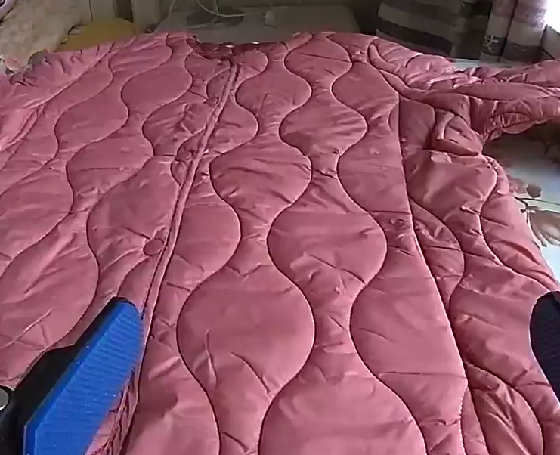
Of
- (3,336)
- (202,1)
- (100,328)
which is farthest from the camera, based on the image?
(202,1)

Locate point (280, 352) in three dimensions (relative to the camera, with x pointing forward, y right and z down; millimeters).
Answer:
(224, -1, 61)

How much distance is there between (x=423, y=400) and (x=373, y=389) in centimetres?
2.4

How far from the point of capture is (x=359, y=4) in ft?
3.742

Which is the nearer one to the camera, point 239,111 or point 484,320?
point 484,320

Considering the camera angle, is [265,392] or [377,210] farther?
[377,210]

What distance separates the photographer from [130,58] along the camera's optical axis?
0.499m

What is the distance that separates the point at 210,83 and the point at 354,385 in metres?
0.341

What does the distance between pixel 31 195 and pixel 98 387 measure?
274mm

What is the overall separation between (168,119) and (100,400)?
1.101 feet

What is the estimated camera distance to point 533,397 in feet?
0.633

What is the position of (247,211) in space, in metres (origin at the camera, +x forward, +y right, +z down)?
(0.305, -0.021, -0.010)

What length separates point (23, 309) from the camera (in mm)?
243

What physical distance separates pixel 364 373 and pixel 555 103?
0.273 meters

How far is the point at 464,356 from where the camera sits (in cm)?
22.0

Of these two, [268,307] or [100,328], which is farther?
[268,307]

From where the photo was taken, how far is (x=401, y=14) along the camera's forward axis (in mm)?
870

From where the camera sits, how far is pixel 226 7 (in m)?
1.122

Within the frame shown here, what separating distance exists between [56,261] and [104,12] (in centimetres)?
110.0

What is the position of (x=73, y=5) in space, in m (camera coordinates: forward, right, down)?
(1.084, -0.583, -0.579)

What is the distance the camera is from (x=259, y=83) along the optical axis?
1.463 feet

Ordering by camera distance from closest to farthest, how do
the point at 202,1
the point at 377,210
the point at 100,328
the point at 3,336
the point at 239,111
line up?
the point at 100,328
the point at 3,336
the point at 377,210
the point at 239,111
the point at 202,1

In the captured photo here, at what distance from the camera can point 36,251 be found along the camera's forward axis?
0.274 m
